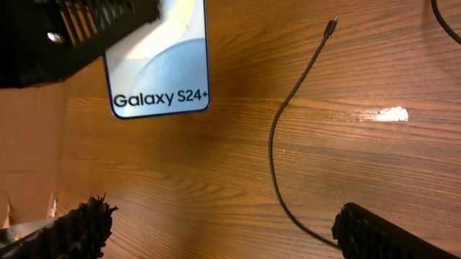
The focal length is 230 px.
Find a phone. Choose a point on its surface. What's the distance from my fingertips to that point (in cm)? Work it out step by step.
Where the fingertips would meet: at (227, 214), depth ≈ 9.5 cm
Phone: at (155, 61), depth ≈ 17.1 cm
Forward = object depth − fingertip depth = 17.1 − 9.5 = 7.6 cm
Right of the fingertips ≈ -5.3 cm
Down from the fingertips ≈ -8.4 cm
Distance = √(forward² + right² + down²) = √(7.6² + (-5.3)² + (-8.4)²) = 12.5 cm
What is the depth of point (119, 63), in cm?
16.3
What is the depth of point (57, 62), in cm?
13.0
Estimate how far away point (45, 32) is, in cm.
12.5
